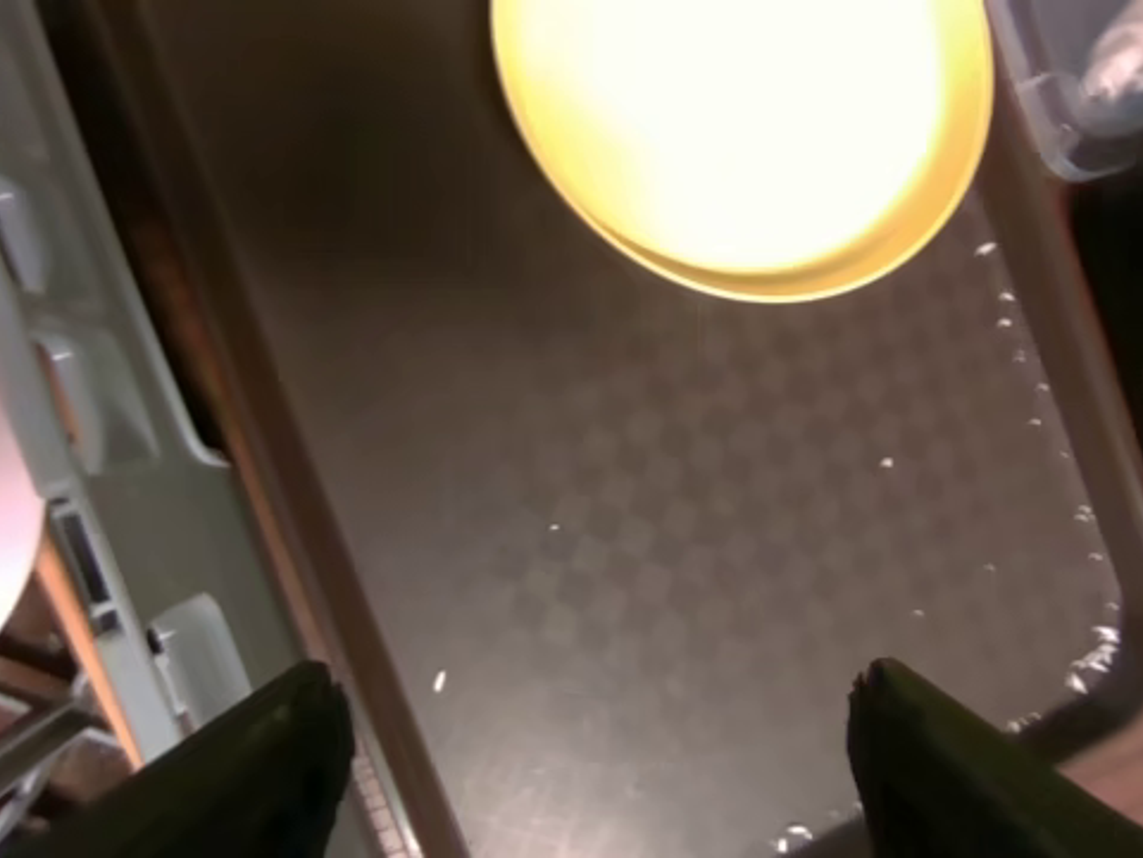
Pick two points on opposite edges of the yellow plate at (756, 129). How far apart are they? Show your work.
Real size ≈ 16.4 cm
Opposite edges: (532, 151), (979, 151)
Size in pixels = 979 − 532 = 447 px
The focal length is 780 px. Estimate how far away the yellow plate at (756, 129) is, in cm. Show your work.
Distance from the camera = focal length × real size / size in pixels = 780 × 16.4 / 447 = 28.6 cm
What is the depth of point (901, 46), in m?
0.294
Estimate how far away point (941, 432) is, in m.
0.297
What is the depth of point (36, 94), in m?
0.204
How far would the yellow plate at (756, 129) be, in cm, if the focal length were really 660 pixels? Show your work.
Distance from the camera = focal length × real size / size in pixels = 660 × 16.4 / 447 = 24.2 cm
